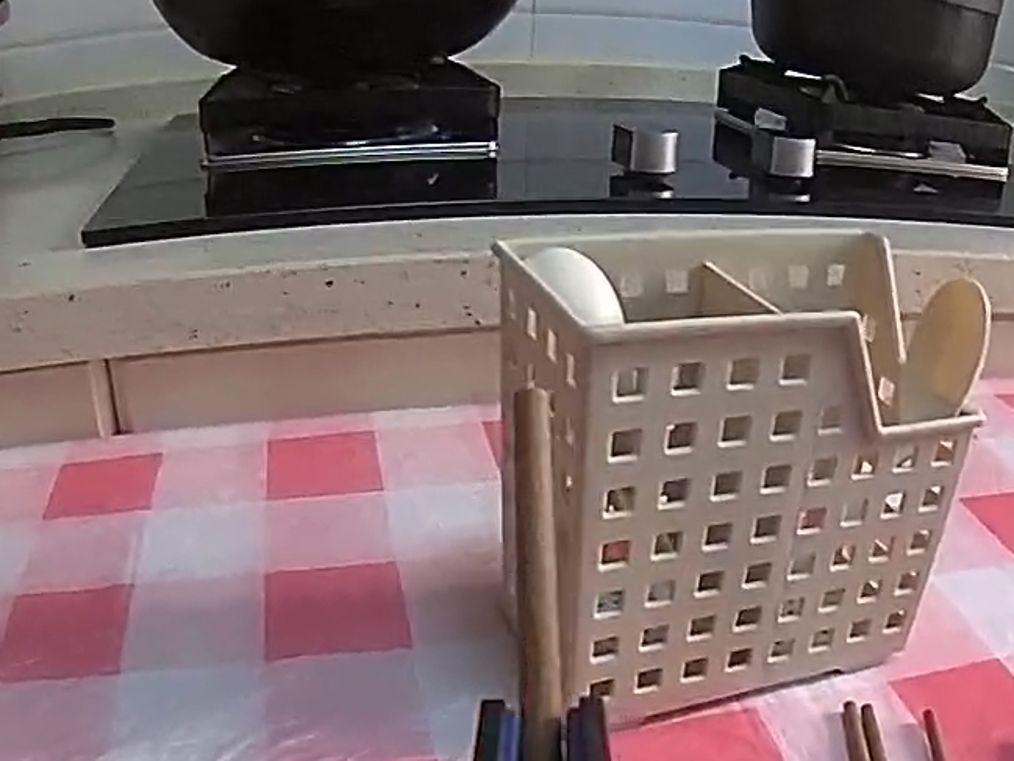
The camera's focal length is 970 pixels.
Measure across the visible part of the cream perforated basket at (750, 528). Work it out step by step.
Actual size ≈ 16.2 cm
Edge pixels: (705, 236), (800, 679)
Size in the image = √((800 − 705)² + (679 − 236)²) = 453 px
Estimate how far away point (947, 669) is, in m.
0.35
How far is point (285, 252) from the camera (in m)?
0.47
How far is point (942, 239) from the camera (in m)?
0.57
